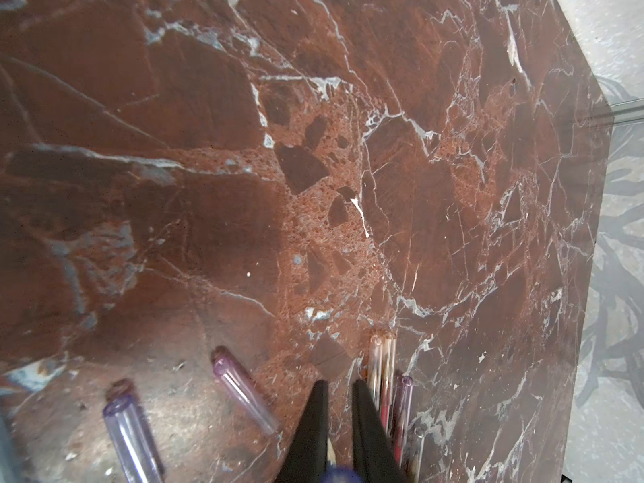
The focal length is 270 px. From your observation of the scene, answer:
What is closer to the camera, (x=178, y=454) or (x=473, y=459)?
(x=178, y=454)

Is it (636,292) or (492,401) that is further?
(636,292)

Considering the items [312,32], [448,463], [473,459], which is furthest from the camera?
[473,459]

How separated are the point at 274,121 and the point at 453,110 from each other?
0.520 feet

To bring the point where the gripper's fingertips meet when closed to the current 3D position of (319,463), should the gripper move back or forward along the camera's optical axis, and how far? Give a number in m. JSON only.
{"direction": "back", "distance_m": 0.031}

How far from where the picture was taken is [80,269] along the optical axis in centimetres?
10.4

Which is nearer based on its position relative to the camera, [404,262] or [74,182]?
[74,182]

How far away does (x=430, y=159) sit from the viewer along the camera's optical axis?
0.204m

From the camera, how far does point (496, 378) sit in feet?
0.987

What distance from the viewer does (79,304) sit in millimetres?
104

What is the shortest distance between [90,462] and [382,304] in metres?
0.158

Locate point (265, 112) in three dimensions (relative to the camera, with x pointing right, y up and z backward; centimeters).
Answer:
(-2.7, 5.9, -13.4)

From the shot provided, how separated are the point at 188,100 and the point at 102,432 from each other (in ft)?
0.422

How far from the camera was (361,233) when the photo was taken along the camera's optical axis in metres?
0.173

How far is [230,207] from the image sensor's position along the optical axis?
0.129m

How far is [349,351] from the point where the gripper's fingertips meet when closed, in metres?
0.084

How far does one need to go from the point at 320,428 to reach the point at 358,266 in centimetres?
10.9

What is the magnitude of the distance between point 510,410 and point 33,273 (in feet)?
1.498

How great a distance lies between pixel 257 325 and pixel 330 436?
3.60 inches

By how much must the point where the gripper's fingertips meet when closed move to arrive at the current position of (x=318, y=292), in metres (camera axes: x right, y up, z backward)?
(-0.008, 0.022, -0.064)

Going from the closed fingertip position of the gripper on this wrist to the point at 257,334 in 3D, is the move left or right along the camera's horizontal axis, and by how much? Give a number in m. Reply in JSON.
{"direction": "left", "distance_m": 0.039}

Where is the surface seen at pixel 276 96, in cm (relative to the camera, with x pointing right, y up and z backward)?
(-2.2, 6.7, -13.6)

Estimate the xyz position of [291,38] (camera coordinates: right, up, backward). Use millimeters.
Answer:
(-15, 96, -137)

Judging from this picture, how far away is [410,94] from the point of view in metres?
0.186

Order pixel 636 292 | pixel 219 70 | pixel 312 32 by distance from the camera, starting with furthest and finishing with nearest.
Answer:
pixel 636 292
pixel 312 32
pixel 219 70

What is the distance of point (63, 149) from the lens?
0.323 feet

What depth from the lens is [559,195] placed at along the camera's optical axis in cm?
36.2
